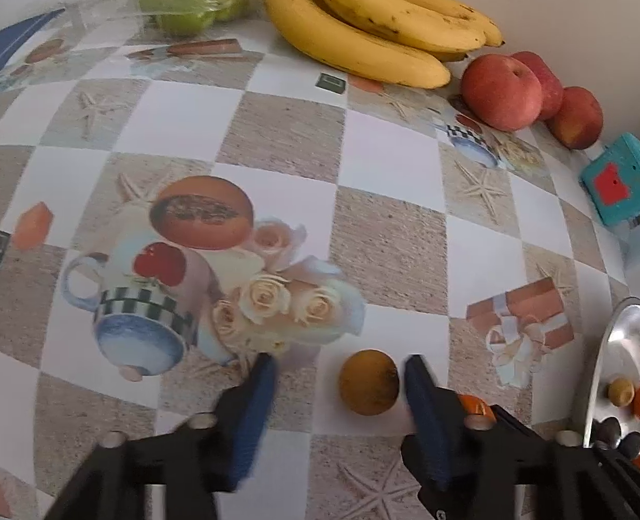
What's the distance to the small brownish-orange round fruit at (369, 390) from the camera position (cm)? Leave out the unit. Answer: 11.1
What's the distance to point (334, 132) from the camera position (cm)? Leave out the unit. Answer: 18.1
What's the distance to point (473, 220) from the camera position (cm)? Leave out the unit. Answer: 18.2
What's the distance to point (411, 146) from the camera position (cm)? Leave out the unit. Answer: 19.1
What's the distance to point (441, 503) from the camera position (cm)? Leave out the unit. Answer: 7.4
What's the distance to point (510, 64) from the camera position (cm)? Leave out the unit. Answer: 19.5
